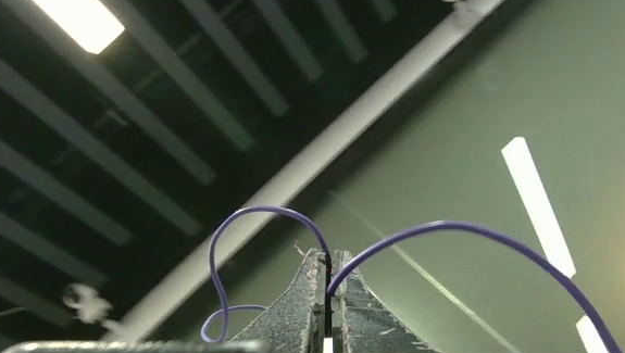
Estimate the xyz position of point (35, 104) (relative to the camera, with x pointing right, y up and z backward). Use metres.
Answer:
(-0.517, 0.133, -0.903)

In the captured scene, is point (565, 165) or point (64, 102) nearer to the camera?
point (64, 102)

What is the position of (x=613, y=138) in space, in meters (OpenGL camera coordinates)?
(0.671, 0.085, -1.017)

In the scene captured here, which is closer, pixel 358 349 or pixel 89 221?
pixel 358 349

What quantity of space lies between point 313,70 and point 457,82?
1.867 feet

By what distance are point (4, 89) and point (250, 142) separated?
0.472 meters

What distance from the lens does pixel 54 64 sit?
893 mm

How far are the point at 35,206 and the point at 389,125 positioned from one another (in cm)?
96.6

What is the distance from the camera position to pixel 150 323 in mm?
1017

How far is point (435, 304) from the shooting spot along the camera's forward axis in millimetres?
973

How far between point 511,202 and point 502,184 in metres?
0.063

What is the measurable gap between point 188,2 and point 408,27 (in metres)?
0.859

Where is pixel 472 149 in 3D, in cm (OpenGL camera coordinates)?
(42.0, 7.1, -122.1)

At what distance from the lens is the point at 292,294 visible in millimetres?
104

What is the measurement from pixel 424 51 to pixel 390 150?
0.415 metres

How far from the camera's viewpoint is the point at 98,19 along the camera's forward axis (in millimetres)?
891

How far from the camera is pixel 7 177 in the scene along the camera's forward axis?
0.923 m

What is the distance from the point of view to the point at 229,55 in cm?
100.2

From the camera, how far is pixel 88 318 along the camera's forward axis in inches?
41.07

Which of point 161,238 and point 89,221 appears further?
point 161,238

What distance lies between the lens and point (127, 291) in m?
1.085

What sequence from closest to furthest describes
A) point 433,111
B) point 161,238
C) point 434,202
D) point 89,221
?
1. point 89,221
2. point 161,238
3. point 434,202
4. point 433,111

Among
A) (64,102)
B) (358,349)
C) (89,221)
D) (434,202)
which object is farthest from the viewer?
(434,202)
